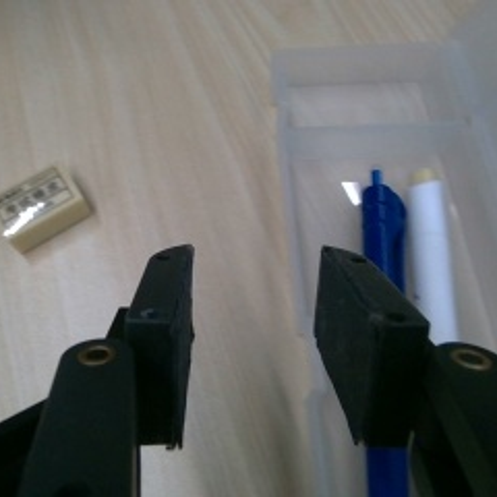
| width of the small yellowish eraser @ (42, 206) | 30 millimeters |
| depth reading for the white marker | 160 millimeters |
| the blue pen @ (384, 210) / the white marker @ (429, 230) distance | 17 millimeters |
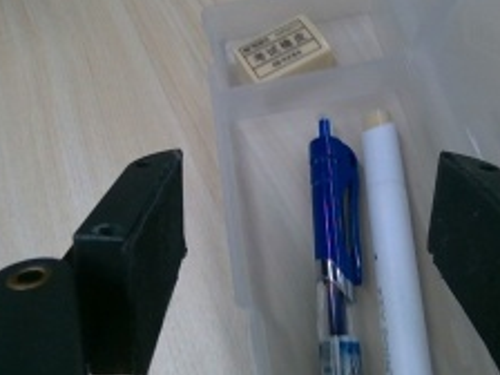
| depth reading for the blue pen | 161 millimeters |
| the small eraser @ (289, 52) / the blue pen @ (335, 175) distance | 53 millimeters |
